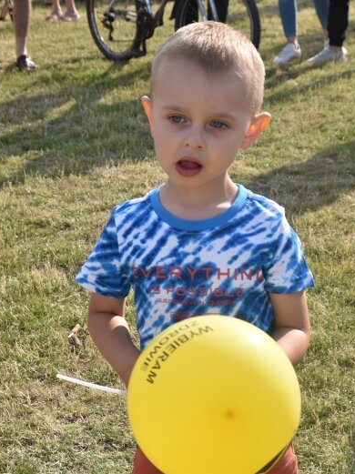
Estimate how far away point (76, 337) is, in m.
3.426
